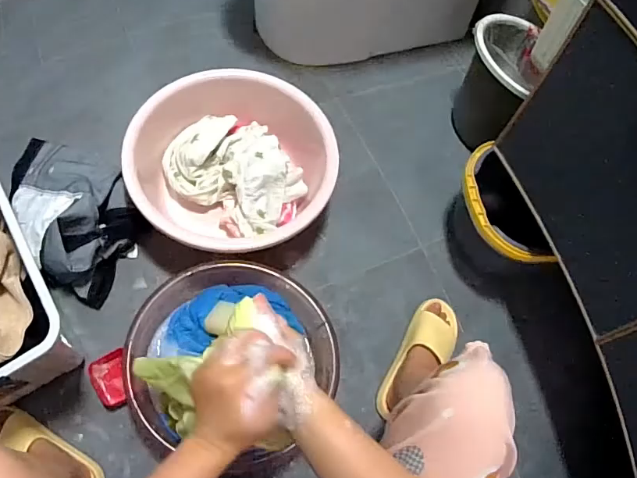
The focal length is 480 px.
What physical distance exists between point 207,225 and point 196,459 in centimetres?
60.2

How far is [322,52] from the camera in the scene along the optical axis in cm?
127.0

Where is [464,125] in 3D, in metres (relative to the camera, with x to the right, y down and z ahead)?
(0.364, -0.265, 1.113)

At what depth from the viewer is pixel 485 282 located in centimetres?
101.8

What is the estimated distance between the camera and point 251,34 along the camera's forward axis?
1.185m

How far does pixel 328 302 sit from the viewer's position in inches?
37.07

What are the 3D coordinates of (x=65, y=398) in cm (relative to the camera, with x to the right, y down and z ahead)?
(-44.4, 29.8, 75.1)

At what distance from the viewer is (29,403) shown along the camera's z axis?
0.737 m

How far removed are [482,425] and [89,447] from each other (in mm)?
664

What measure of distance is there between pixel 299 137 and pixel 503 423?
2.247 ft

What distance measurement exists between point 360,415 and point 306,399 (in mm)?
453

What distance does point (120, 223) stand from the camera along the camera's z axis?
873 mm

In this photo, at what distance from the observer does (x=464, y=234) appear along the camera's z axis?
1.051m

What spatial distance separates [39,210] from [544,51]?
3.070 ft

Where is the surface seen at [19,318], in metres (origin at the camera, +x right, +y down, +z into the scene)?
(-0.473, 0.133, 0.656)

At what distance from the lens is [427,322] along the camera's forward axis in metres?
0.903

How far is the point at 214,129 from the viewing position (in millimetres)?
945
